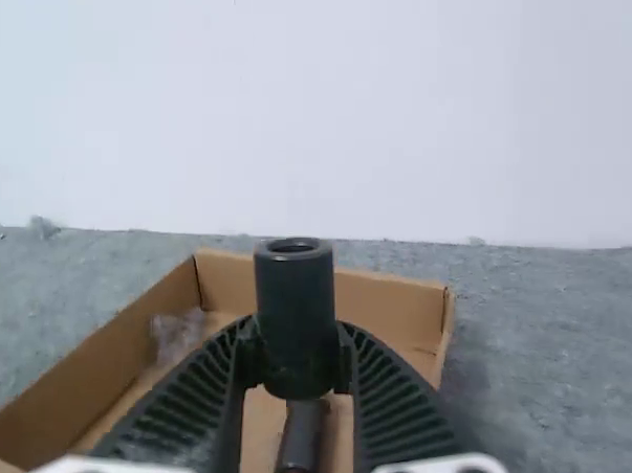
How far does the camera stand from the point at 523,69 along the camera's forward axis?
0.979 ft

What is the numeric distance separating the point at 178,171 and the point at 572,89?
11.87 inches

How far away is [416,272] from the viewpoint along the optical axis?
1.082 feet

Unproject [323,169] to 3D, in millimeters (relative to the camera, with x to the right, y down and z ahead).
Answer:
(6, -53, 366)

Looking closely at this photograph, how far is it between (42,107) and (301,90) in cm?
23.3

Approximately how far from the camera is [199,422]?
0.285 feet

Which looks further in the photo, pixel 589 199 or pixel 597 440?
pixel 589 199

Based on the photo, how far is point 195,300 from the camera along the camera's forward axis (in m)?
0.294

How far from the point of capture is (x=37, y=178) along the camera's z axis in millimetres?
449

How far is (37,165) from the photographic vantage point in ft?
1.451

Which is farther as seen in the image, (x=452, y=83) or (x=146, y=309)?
(x=452, y=83)

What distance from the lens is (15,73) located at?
40.2 cm

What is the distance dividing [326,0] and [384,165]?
0.119m

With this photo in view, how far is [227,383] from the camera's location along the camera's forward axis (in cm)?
9.7

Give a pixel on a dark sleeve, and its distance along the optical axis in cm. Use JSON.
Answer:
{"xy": [293, 292], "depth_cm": 10.4}

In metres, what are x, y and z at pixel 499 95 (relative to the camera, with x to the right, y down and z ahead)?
(0.121, -0.093, 0.309)

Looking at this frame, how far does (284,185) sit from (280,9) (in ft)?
0.422

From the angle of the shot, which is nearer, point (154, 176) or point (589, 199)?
point (589, 199)
